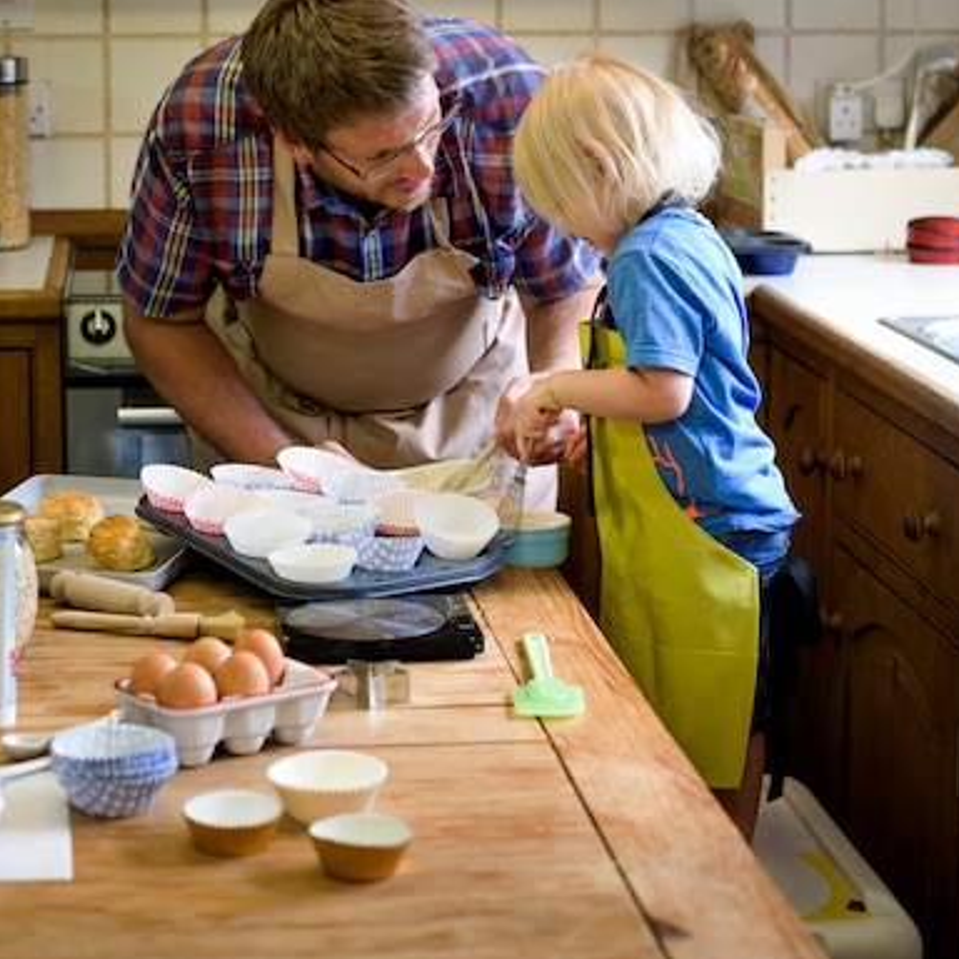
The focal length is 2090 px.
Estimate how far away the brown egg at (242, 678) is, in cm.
141.6
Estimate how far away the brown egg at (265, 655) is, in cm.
146.6
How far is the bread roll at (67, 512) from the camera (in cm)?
189.6
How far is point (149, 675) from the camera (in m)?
1.425
